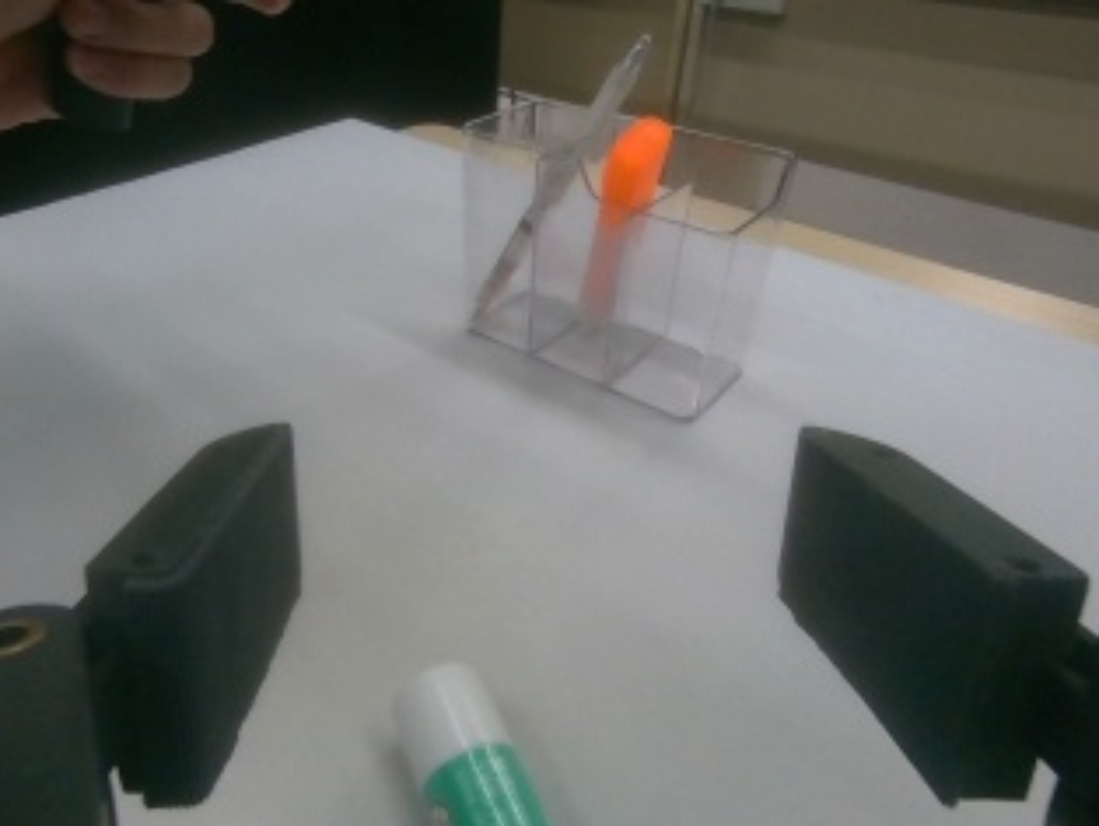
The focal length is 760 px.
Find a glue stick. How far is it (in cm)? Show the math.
Position in the image: (470, 775)
Endpoints: (418, 784), (509, 746)
Apparent span = √((509 - 418)² + (784 - 746)²) = 99 px
Physical span ≈ 2.3 cm
Depth = focal length × physical span / apparent span = 760 × 2.3 / 99 = 17.7 cm
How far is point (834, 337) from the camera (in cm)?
38.3
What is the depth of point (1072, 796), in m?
0.064
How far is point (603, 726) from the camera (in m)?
0.213
